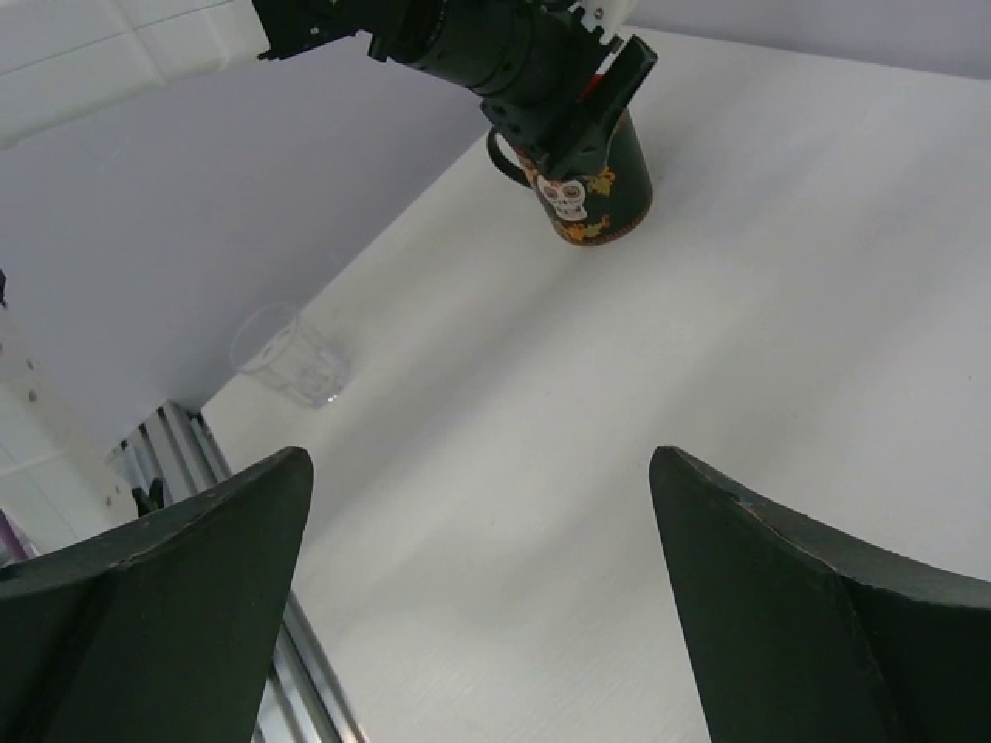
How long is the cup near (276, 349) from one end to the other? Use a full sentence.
The longest visible dimension of the cup near (276, 349) is 113mm.

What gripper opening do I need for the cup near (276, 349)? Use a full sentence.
Width-wise, the cup near (276, 349) comes in at 70mm.

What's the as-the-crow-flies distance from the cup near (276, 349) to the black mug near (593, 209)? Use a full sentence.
The cup near (276, 349) and the black mug near (593, 209) are 331mm apart.

